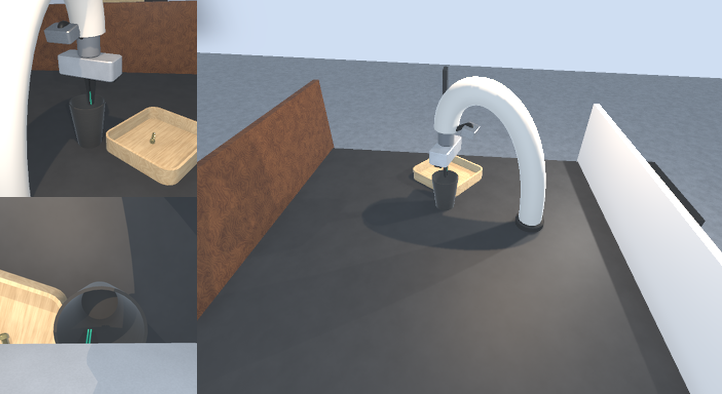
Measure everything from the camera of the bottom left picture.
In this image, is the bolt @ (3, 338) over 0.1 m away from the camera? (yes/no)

yes

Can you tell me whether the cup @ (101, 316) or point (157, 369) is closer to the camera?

point (157, 369)

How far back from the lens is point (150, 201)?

approximately 0.251 m

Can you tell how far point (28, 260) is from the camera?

approximately 0.268 m

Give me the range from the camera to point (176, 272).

approximately 0.272 m

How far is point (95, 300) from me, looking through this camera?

approximately 0.277 m

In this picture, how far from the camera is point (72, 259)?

approximately 0.268 m

